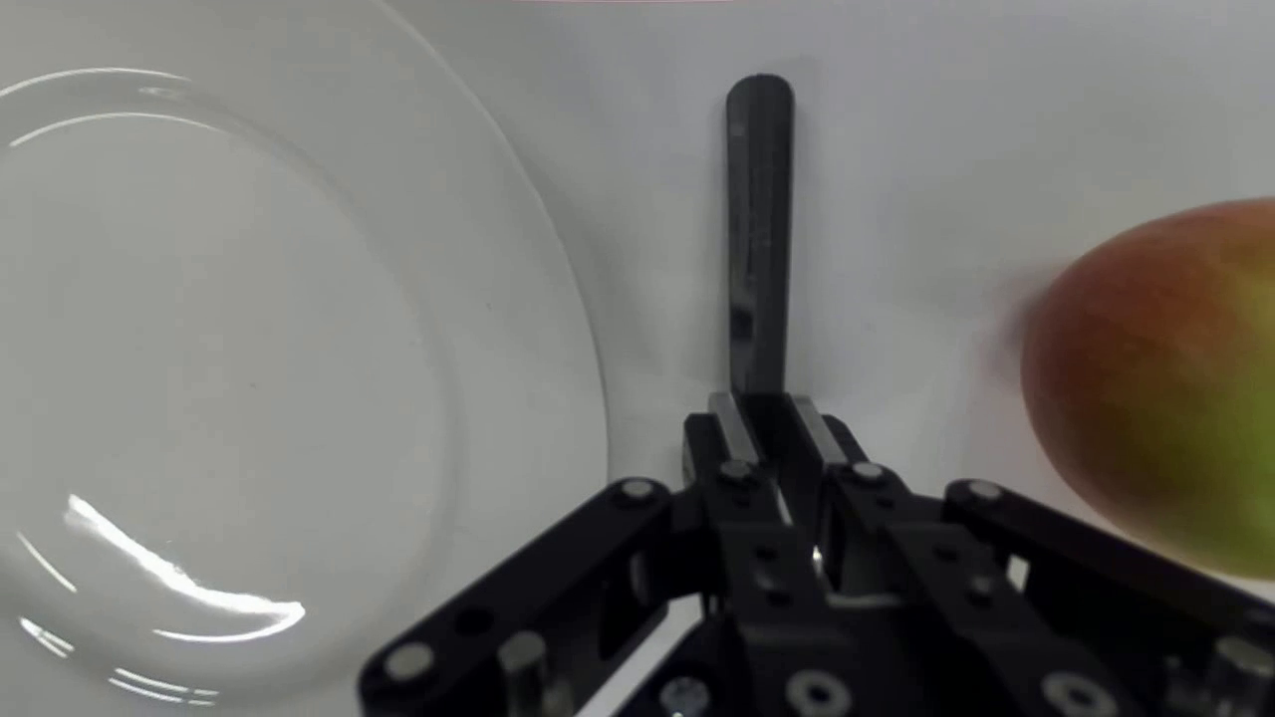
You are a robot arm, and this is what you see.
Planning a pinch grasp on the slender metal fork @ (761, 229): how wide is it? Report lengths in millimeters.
Close to 15 millimeters.
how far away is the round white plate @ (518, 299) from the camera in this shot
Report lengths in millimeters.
Somewhere near 172 millimeters.
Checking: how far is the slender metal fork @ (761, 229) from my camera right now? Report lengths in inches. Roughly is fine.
About 6 inches from the camera.
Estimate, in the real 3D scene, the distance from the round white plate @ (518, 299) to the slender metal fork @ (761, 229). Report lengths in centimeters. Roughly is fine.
The distance is about 6 centimeters.
